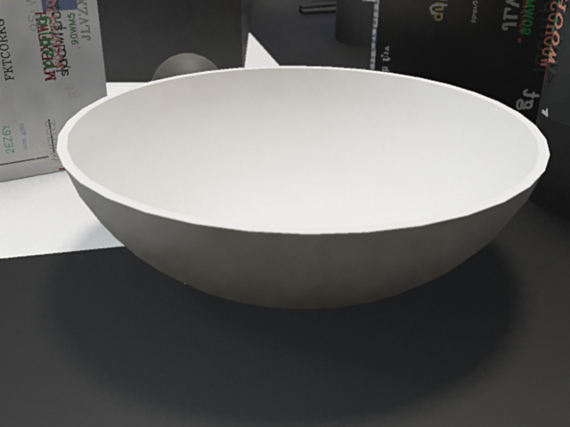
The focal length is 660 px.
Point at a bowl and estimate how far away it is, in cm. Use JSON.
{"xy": [302, 178], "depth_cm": 29.8}
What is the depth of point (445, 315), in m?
0.220
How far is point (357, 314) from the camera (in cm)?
22.0
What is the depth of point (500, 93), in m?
0.374
